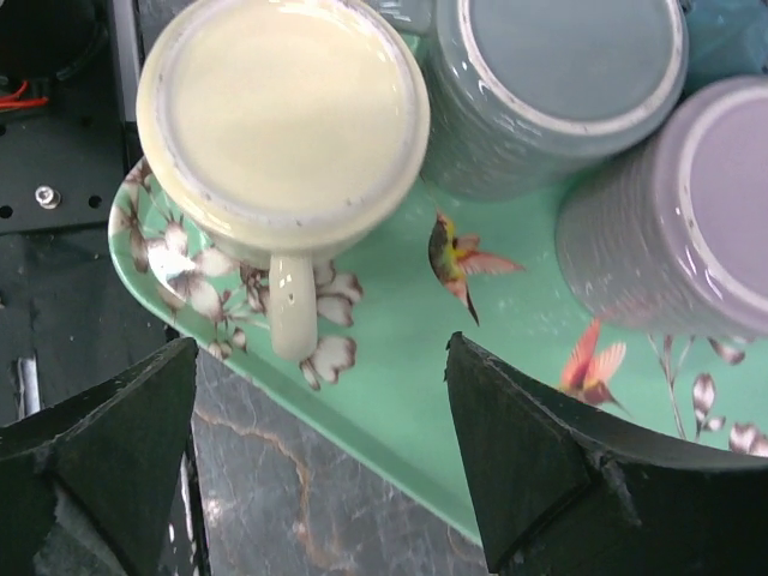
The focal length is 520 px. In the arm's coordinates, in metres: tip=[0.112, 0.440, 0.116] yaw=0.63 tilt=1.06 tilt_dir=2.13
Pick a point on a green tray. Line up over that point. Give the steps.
Green tray: pixel (737, 396)
Where the gripper would land: (307, 353)
Offset right in the picture ≈ 0.234 m
Offset up in the picture ≈ -0.018 m
Picture right, in the arm's axes = (cos(yaw), sin(yaw)) = (cos(0.63), sin(0.63)) = (0.808, 0.589)
Picture up, in the arm's axes = (-sin(yaw), cos(yaw)) = (-0.589, 0.808)
Move = offset right × picture right + offset up × picture up = 0.234 × (0.808, 0.589) + (-0.018) × (-0.589, 0.808) = (0.200, 0.123) m
Target = tip + move = (0.112, 0.440) + (0.200, 0.123) = (0.312, 0.563) m
Distance to move = √(0.200² + 0.123²) = 0.235 m
Already lined up (within 0.02 m)? 0.235 ≥ 0.02, so no
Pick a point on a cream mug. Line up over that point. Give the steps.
Cream mug: pixel (285, 95)
Where the gripper would land: (307, 353)
Offset right in the picture ≈ -0.011 m
Offset up in the picture ≈ 0.086 m
Picture right, in the arm's axes = (cos(yaw), sin(yaw)) = (cos(0.63), sin(0.63)) = (0.808, 0.589)
Picture up, in the arm's axes = (-sin(yaw), cos(yaw)) = (-0.589, 0.808)
Move = offset right × picture right + offset up × picture up = -0.011 × (0.808, 0.589) + 0.086 × (-0.589, 0.808) = (-0.060, 0.063) m
Target = tip + move = (0.112, 0.440) + (-0.060, 0.063) = (0.052, 0.503) m
Distance to move = √((-0.060)² + 0.063²) = 0.087 m
Already lined up (within 0.02 m)? 0.087 ≥ 0.02, so no
